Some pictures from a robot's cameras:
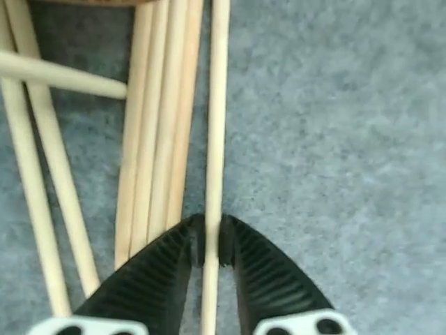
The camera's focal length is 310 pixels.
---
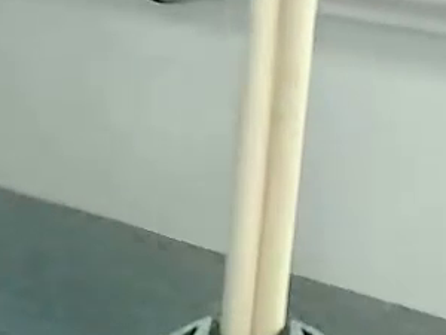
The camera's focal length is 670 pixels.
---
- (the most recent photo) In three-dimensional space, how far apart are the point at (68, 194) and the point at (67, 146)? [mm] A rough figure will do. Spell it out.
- Fifty-nine millimetres.
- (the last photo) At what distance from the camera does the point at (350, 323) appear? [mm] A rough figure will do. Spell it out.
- Five hundred sixteen millimetres.
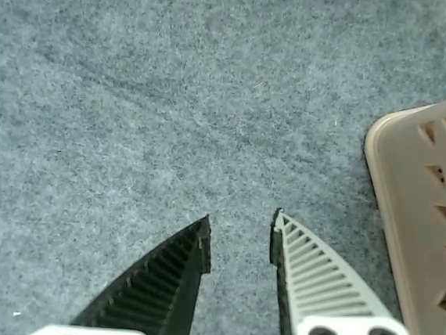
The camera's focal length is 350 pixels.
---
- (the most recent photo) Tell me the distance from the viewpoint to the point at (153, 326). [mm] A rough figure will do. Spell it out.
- Eighty-five millimetres.
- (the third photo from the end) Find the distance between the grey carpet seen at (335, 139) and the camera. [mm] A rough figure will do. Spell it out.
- One hundred eight millimetres.
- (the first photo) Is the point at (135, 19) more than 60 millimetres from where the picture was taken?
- Yes.
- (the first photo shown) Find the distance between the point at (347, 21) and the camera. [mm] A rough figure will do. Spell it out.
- Ninety-eight millimetres.
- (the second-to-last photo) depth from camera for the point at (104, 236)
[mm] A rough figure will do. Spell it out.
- Six hundred thirty-two millimetres.
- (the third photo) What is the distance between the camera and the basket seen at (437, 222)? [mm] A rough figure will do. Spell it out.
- One hundred twenty-seven millimetres.
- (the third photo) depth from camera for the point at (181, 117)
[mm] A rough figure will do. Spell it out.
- One hundred seventy-seven millimetres.
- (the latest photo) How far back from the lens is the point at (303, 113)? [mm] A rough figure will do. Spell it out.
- One hundred seventy-eight millimetres.
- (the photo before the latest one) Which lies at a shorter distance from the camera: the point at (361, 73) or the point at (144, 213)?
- The point at (361, 73).
